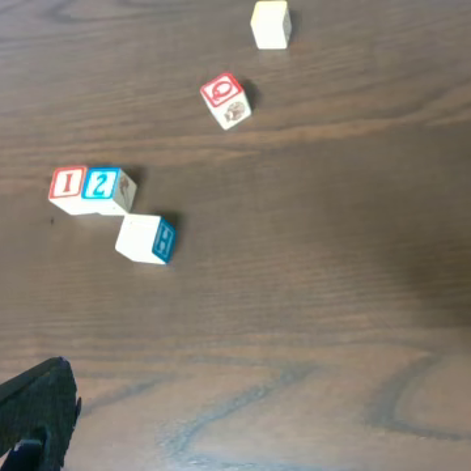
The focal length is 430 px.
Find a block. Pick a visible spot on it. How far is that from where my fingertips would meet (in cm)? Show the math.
Where the fingertips would meet: at (275, 389), depth ~ 9.5 cm
Block: at (144, 244), depth ~ 31.7 cm
Forward = object depth - fingertip depth = 31.7 - 9.5 = 22.2 cm
Right of the fingertips ~ -9.8 cm
Down from the fingertips ~ -2.7 cm
Total distance = sqrt(forward**2 + right**2 + down**2) = sqrt(22.2**2 + (-9.8)**2 + (-2.7)**2) = 24.4 cm
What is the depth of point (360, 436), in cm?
26.8
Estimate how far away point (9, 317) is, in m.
0.35
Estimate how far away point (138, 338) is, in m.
0.32
